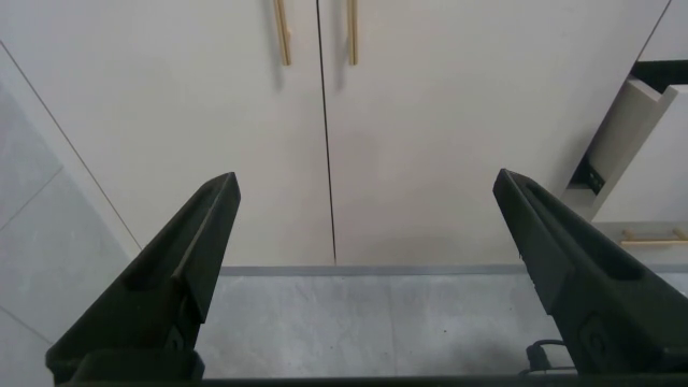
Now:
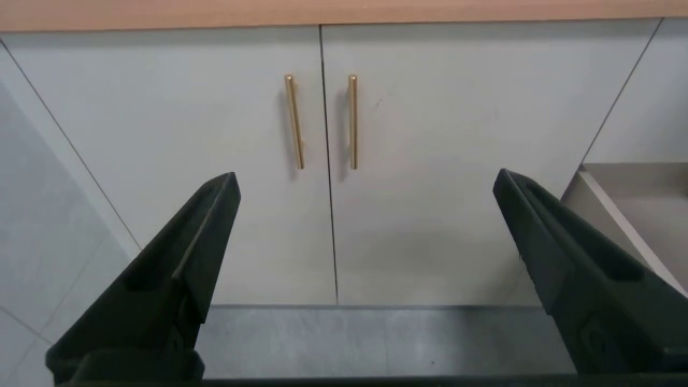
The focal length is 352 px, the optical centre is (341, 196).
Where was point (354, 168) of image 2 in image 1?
[353, 64]
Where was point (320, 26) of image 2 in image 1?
out of view
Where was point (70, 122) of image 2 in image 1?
out of view
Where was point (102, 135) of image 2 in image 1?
[38, 24]
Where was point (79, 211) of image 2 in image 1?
[18, 131]
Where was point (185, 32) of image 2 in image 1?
out of view
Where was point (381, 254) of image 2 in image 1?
[385, 197]
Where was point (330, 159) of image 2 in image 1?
[324, 59]
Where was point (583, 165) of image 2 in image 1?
[634, 67]
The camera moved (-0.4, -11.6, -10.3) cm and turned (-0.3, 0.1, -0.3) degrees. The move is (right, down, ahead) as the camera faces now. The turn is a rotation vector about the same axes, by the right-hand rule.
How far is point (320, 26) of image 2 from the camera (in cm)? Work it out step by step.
Match in image 1: out of view, so can't triangulate
Estimated depth ~ 40.1 cm
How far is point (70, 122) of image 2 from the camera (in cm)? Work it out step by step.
Match in image 1: out of view, so can't triangulate
Estimated depth ~ 49.5 cm
